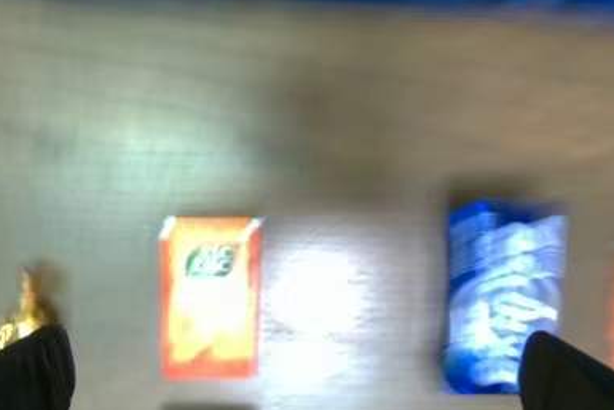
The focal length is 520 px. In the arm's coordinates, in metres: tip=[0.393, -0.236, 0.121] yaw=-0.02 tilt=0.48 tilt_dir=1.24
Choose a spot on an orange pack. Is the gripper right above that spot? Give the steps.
Orange pack: pixel (212, 292)
Where the gripper would land: (258, 248)
Gap right in the picture ≈ -0.020 m
Gap up in the picture ≈ -0.018 m
Picture right, in the arm's axes = (cos(yaw), sin(yaw)) = (cos(-0.02), sin(-0.02)) = (1.000, -0.020)
Picture up, in the arm's axes = (-sin(yaw), cos(yaw)) = (0.020, 1.000)
Move = gap right · picture right + gap up · picture up = -0.020 · (1.000, -0.020) + (-0.018) · (0.020, 1.000) = (-0.020, -0.018) m
Target = tip + move = (0.393, -0.236) + (-0.020, -0.018) = (0.373, -0.254) m
Length of the move = √((-0.020)² + (-0.018)²) = 0.027 m
Lined up (within 0.02 m)? 0.027 ≥ 0.02, so no
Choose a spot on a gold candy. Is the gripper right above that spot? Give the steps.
Gold candy: pixel (27, 313)
Where the gripper would land: (258, 248)
Gap right in the picture ≈ -0.098 m
Gap up in the picture ≈ -0.028 m
Picture right, in the arm's axes = (cos(yaw), sin(yaw)) = (cos(-0.02), sin(-0.02)) = (1.000, -0.020)
Picture up, in the arm's axes = (-sin(yaw), cos(yaw)) = (0.020, 1.000)
Move = gap right · picture right + gap up · picture up = -0.098 · (1.000, -0.020) + (-0.028) · (0.020, 1.000) = (-0.099, -0.026) m
Target = tip + move = (0.393, -0.236) + (-0.099, -0.026) = (0.294, -0.262) m
Length of the move = √((-0.099)² + (-0.026)²) = 0.102 m
Lined up (within 0.02 m)? 0.102 ≥ 0.02, so no
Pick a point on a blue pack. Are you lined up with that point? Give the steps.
Blue pack: pixel (504, 297)
Where the gripper would land: (258, 248)
Gap right in the picture ≈ 0.102 m
Gap up in the picture ≈ -0.017 m
Picture right, in the arm's axes = (cos(yaw), sin(yaw)) = (cos(-0.02), sin(-0.02)) = (1.000, -0.020)
Picture up, in the arm's axes = (-sin(yaw), cos(yaw)) = (0.020, 1.000)
Move = gap right · picture right + gap up · picture up = 0.102 · (1.000, -0.020) + (-0.017) · (0.020, 1.000) = (0.102, -0.019) m
Target = tip + move = (0.393, -0.236) + (0.102, -0.019) = (0.495, -0.255) m
Length of the move = √(0.102² + (-0.019)²) = 0.104 m
Lined up (within 0.02 m)? 0.104 ≥ 0.02, so no
